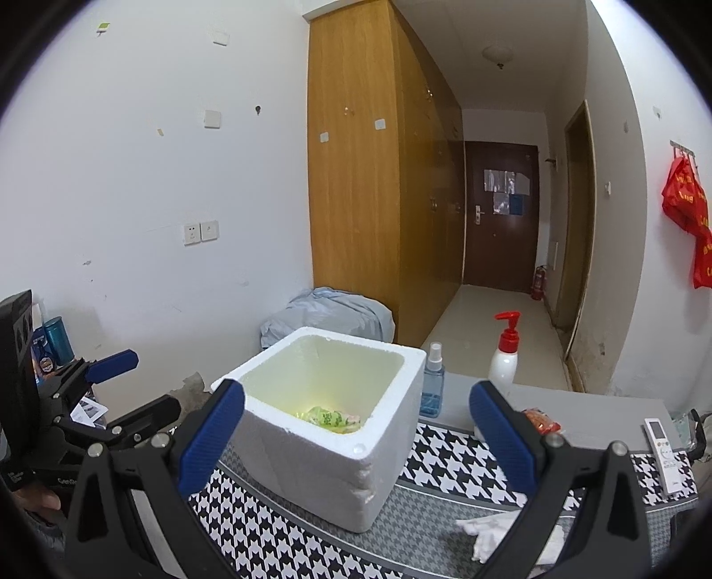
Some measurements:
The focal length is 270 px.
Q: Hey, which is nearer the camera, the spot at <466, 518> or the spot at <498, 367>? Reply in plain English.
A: I'd say the spot at <466, 518>.
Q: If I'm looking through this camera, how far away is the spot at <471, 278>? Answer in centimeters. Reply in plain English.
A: Its depth is about 363.0 cm.
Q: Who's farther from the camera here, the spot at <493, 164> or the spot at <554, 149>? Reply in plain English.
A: Farther: the spot at <493, 164>
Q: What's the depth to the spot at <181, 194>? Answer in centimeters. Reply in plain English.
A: It's 88.8 cm away.
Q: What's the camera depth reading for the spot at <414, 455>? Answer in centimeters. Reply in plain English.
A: Approximately 34.0 cm.
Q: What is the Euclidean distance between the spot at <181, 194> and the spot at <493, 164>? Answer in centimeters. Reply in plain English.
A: Somewhere around 358.2 cm.
